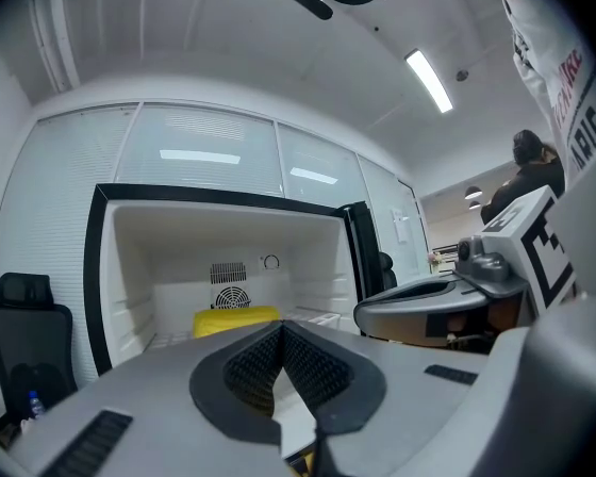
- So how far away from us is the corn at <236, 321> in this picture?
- 20.8 centimeters.
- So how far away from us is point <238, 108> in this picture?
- 100.2 centimeters.
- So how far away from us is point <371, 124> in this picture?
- 203.4 centimeters.
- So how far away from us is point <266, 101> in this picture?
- 119.3 centimeters.
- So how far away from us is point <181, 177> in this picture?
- 71.2 centimeters.
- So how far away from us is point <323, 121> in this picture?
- 157.4 centimeters.
